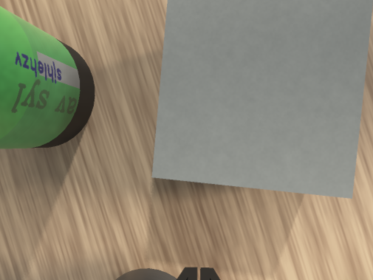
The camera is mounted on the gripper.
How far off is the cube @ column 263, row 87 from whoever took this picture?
9.3 centimeters
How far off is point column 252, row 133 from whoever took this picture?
9.3 centimeters
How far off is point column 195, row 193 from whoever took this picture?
14.9 centimeters
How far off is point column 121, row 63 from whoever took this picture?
15.4 centimeters
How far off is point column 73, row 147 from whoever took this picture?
15.7 centimeters
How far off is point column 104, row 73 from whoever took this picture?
15.5 centimeters
